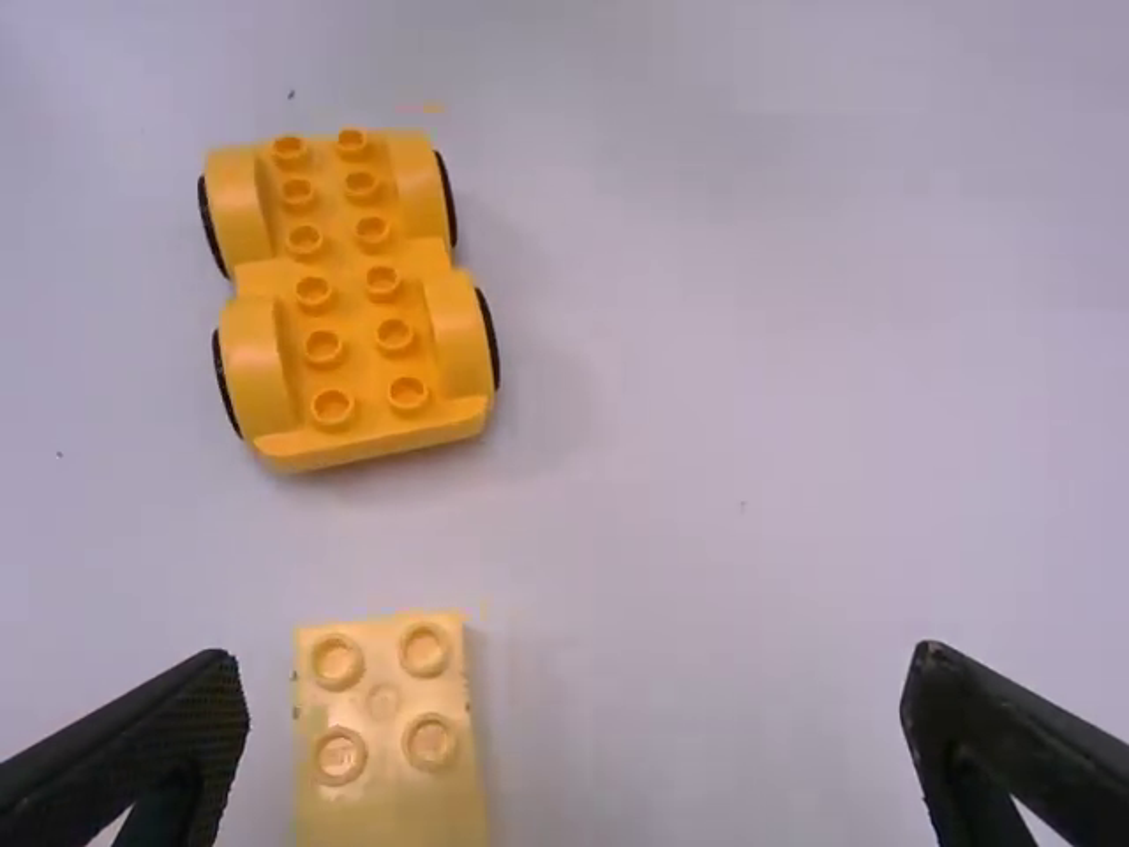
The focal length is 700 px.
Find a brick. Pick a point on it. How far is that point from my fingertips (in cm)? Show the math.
Where the fingertips would meet: pixel (571, 685), depth ≈ 9.5 cm
Brick: pixel (385, 740), depth ≈ 12.4 cm
Forward = object depth - fingertip depth = 12.4 - 9.5 = 2.9 cm
Right of the fingertips ≈ -3.3 cm
Down from the fingertips ≈ 2.1 cm
Total distance = sqrt(forward^2 + right^2 + down^2) = sqrt(2.9^2 + (-3.3)^2 + 2.1^2) = 4.9 cm
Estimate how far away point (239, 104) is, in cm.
21.8
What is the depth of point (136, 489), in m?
0.159
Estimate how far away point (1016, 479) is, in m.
0.192
